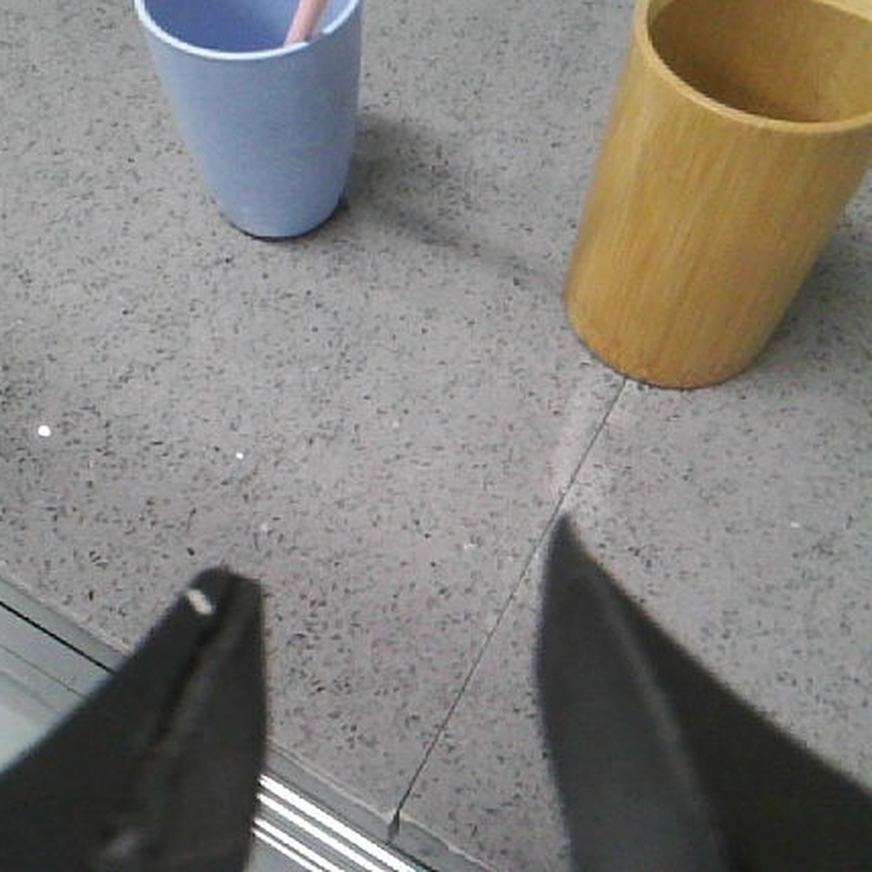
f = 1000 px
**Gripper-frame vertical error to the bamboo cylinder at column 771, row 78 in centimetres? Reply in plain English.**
Looks like 4.0 centimetres up.

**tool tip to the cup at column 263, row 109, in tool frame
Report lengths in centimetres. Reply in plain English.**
Should be 4.3 centimetres left, 3.0 centimetres up and 25.4 centimetres forward.

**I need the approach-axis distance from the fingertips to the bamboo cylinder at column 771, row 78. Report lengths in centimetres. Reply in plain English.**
I'd say 25.6 centimetres.

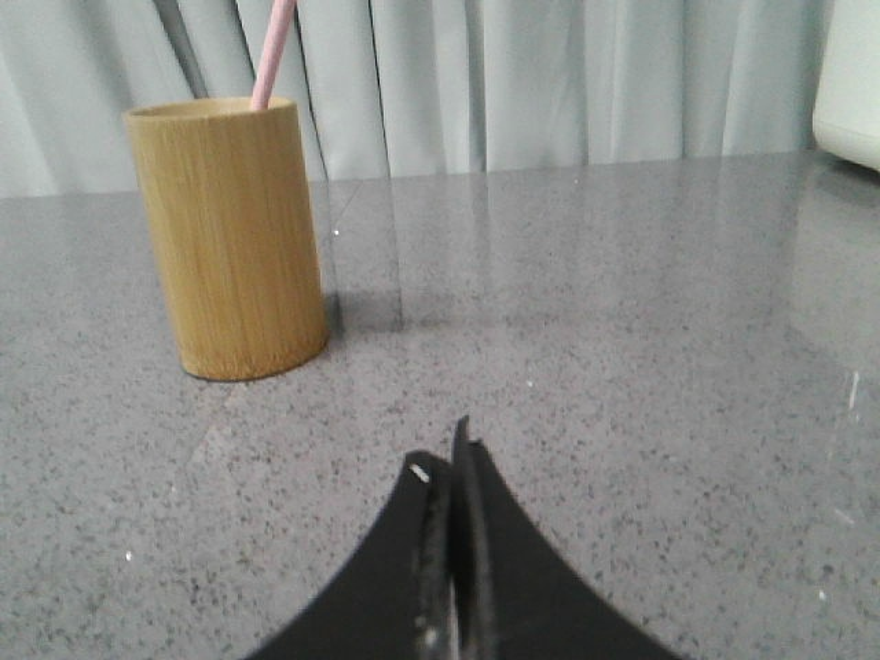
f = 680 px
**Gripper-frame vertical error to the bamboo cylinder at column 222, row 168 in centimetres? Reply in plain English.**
Looks like 2.5 centimetres up.

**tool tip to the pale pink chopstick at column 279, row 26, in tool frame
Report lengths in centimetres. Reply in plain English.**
Should be 7.1 centimetres left, 8.4 centimetres up and 21.7 centimetres forward.

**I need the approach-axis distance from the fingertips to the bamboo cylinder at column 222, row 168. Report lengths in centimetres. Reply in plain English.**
I'd say 21.0 centimetres.

